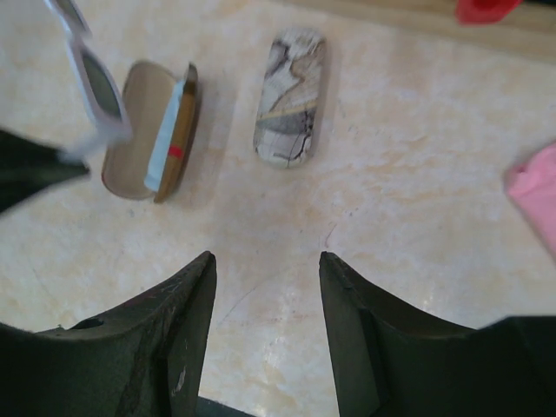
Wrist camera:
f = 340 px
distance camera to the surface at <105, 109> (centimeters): 22.4
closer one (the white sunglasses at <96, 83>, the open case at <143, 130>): white sunglasses
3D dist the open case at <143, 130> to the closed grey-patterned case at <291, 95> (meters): 0.179
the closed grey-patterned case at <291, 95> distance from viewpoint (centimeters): 34.6
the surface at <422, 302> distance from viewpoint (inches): 12.5
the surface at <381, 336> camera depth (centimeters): 6.7
